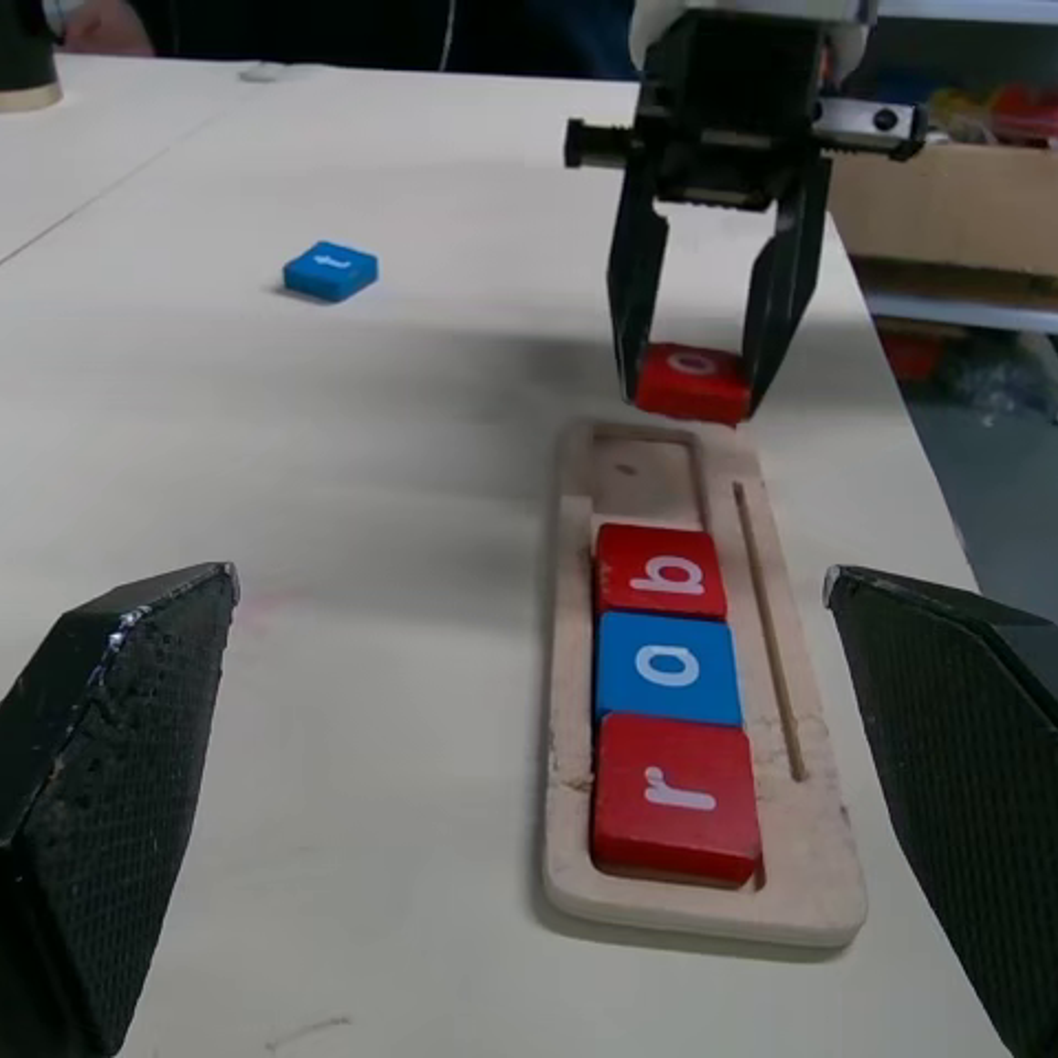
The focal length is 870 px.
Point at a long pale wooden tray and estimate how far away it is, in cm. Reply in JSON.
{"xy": [677, 479], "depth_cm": 26.9}
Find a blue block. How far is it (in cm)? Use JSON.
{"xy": [662, 666], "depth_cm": 19.9}
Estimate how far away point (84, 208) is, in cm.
45.1
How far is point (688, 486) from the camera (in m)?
0.266
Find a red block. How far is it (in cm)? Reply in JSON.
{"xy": [677, 803], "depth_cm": 17.0}
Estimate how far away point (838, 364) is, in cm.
33.8
